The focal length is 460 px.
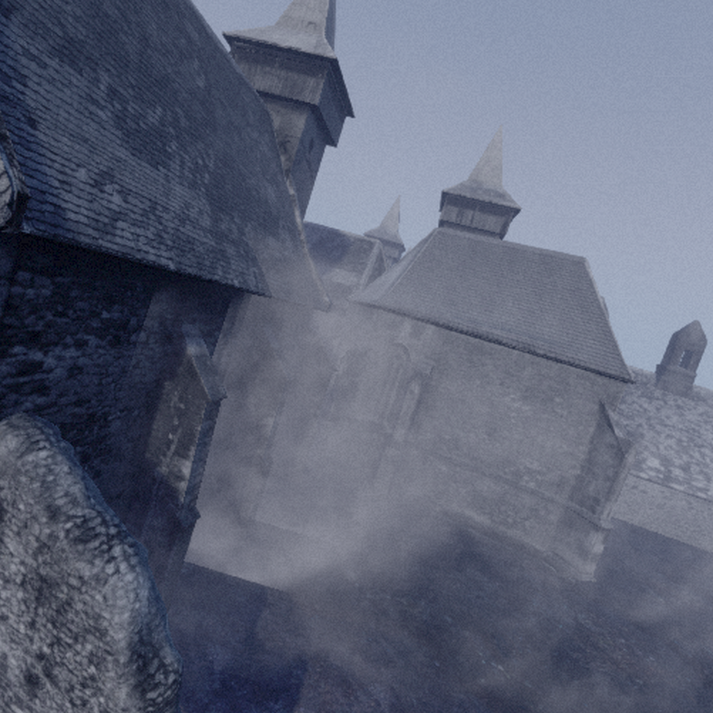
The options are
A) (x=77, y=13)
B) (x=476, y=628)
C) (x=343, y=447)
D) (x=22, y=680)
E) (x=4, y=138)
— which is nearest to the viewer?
(x=4, y=138)

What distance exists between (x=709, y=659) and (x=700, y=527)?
1517 centimetres

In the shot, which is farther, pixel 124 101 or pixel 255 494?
pixel 255 494

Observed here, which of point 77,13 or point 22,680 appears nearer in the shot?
point 22,680

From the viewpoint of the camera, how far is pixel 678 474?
93.1ft

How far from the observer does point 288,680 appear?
8730 millimetres

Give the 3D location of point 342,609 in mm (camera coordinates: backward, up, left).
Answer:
(-11365, -6280, 397)

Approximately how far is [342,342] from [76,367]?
16.8 m

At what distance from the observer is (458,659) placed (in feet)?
36.4

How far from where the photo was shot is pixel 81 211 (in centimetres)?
522

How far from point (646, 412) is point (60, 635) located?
34453 mm

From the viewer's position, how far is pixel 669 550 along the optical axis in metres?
25.6

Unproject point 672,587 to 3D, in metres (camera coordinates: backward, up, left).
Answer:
(-20.39, -9.67, -13.16)

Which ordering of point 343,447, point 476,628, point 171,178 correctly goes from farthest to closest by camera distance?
point 343,447 > point 476,628 > point 171,178

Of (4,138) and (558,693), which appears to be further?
(558,693)

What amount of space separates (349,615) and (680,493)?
2512 cm

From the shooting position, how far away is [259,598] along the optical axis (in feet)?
35.1

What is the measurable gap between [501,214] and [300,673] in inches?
973

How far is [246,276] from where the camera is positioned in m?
9.92

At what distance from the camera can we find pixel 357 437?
814 inches

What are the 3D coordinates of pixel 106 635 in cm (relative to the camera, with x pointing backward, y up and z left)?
(-454, -289, 261)

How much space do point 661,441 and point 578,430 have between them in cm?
1581

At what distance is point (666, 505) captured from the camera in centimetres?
2803
